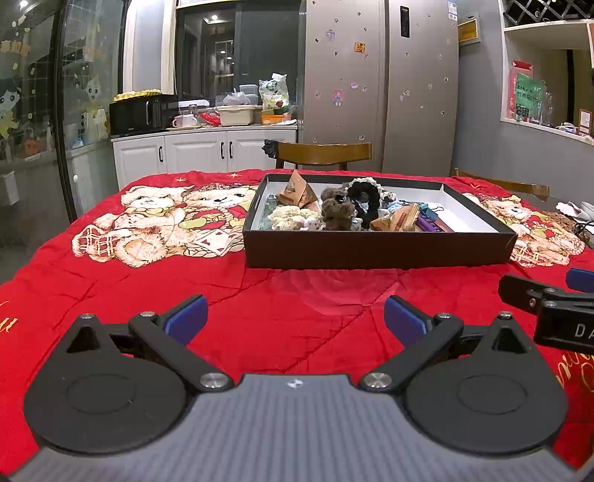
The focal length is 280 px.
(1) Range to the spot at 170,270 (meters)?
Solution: Roughly 0.264 meters
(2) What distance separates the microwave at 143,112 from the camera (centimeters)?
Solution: Roughly 160.3 centimeters
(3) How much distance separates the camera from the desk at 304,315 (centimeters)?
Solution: Roughly 21.6 centimeters
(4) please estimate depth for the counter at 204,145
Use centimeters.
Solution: Roughly 174.5 centimeters
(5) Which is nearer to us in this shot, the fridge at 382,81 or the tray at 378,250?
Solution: The tray
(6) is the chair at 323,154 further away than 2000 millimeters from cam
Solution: No
